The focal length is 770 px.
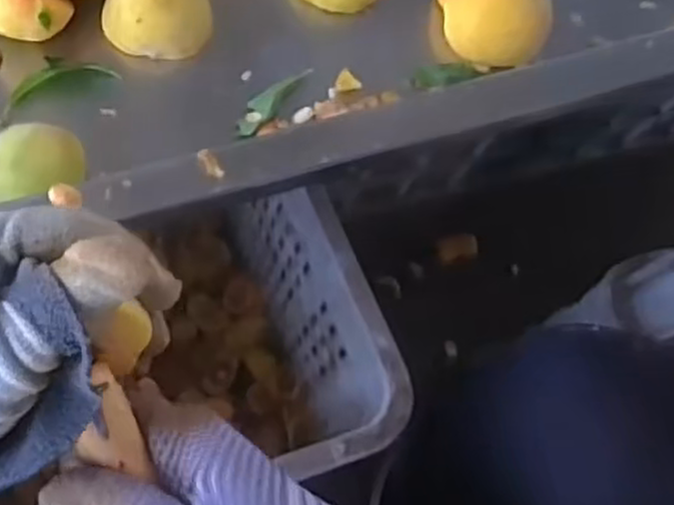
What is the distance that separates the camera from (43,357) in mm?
243

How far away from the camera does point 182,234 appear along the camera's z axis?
2.611 feet

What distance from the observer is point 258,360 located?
0.745 metres

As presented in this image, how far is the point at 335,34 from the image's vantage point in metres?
0.498

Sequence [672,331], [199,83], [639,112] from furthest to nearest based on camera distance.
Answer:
[639,112]
[672,331]
[199,83]

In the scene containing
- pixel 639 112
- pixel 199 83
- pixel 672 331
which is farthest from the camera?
pixel 639 112

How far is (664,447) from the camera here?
15.00 inches

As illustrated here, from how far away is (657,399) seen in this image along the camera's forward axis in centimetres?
38.1

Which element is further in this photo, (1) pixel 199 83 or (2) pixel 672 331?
(2) pixel 672 331

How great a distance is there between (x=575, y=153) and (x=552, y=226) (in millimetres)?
85

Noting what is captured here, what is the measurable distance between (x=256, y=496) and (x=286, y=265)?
407 mm

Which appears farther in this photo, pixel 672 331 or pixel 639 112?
pixel 639 112

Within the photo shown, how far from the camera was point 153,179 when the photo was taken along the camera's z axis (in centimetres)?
36.8

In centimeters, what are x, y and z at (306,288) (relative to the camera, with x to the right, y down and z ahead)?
(-3.0, 2.8, 63.9)

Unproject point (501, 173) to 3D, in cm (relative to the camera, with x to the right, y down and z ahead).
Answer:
(16.6, -8.8, 86.5)

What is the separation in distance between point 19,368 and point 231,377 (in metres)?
0.492

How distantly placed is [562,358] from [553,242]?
547 mm

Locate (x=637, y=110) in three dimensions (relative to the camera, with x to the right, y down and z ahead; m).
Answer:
(0.312, -0.159, 0.898)

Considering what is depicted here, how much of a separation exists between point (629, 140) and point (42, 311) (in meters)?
0.857

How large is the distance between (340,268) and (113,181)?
0.230 metres

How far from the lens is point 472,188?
2.862 feet

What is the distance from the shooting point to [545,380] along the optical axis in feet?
1.279
